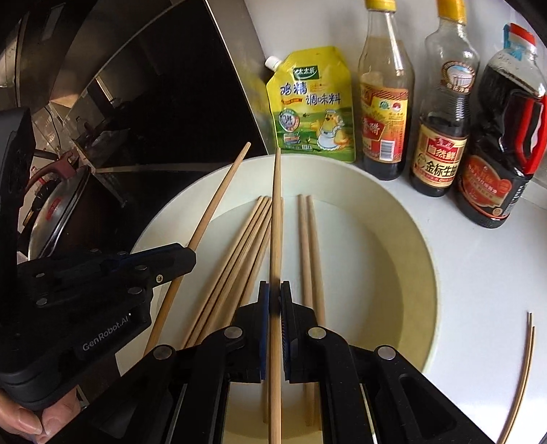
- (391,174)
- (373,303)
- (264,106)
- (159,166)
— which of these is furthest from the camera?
(159,166)

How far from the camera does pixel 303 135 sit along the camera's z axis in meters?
0.31

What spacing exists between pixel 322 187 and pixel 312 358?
0.635 feet

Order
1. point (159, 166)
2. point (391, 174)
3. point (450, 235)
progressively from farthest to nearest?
point (159, 166), point (391, 174), point (450, 235)

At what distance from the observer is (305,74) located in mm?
264

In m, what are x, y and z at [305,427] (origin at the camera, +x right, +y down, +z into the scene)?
(0.026, 0.163, 0.120)

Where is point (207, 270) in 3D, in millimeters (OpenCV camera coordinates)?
(-74, 54, 237)

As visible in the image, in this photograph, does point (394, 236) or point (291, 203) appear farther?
point (291, 203)

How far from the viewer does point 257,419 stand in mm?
132

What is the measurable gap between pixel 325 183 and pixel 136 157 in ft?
1.88

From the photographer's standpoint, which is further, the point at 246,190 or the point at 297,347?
the point at 246,190

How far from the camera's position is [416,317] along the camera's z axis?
131 millimetres

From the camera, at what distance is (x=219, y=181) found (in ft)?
0.83

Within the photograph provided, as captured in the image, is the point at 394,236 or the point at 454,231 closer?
the point at 394,236

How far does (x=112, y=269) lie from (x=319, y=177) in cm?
20.5

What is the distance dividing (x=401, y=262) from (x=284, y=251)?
0.382 ft

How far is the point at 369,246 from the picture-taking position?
20.5 centimetres

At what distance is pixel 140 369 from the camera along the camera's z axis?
0.05m

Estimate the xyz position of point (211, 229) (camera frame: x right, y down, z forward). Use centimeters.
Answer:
(-7.8, 0.9, 27.3)

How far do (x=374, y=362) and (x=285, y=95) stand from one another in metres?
0.33

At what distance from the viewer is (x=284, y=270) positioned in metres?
0.21

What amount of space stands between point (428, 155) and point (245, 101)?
23.6cm

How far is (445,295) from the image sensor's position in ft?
0.56
